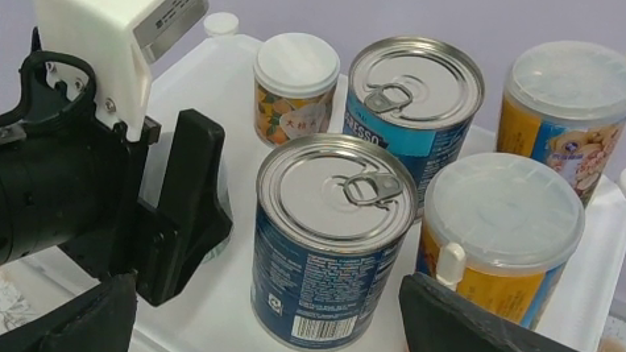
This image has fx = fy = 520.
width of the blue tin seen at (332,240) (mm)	78
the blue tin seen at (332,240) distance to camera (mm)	255
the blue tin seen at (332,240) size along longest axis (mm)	131
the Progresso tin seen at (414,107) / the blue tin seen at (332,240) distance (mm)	118
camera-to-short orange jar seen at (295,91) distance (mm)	378
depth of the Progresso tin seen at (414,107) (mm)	319
